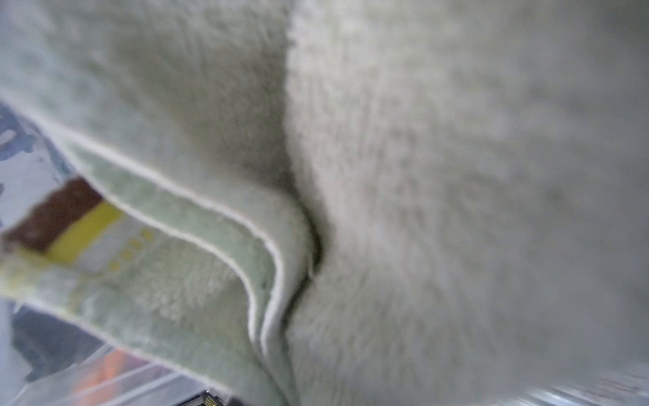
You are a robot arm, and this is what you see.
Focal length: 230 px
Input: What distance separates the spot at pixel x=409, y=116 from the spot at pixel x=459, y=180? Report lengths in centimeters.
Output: Approximately 2.2 cm.
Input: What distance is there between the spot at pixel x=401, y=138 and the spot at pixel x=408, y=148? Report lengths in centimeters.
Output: Approximately 0.3 cm.
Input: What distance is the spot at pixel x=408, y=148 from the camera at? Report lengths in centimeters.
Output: Approximately 6.7 cm.
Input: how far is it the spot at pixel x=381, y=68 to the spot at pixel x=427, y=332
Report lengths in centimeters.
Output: Approximately 7.8 cm.
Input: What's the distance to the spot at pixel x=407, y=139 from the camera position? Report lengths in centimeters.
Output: Approximately 6.6 cm.
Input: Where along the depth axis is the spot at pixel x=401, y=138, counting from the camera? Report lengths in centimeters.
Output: Approximately 6.7 cm.
